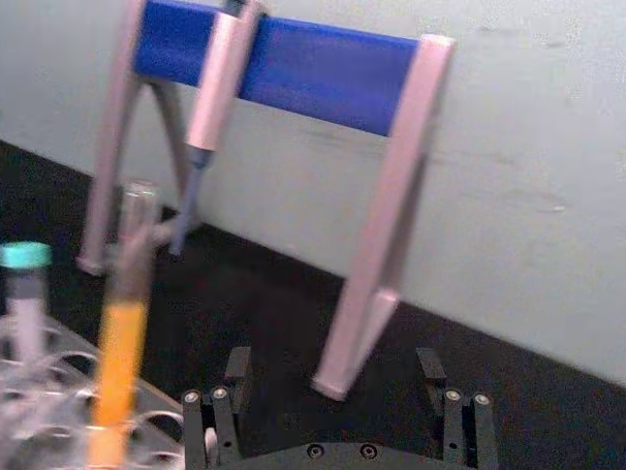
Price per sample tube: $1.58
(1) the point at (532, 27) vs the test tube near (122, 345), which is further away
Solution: the point at (532, 27)
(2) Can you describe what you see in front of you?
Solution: I see a pipette hanging on a blue and pale pinkish stand on a black surface, with a rack of tubes at the lower left, one of them holding orange contents, and a pale wall behind.
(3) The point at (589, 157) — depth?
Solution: 0.345 metres
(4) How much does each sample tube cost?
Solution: Each sample tube costs $1.58.
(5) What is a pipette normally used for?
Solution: It is normally used to measure out and transfer small amounts of liquid.
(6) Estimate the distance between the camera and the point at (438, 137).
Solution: 0.394 metres
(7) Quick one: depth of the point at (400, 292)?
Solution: 0.468 metres
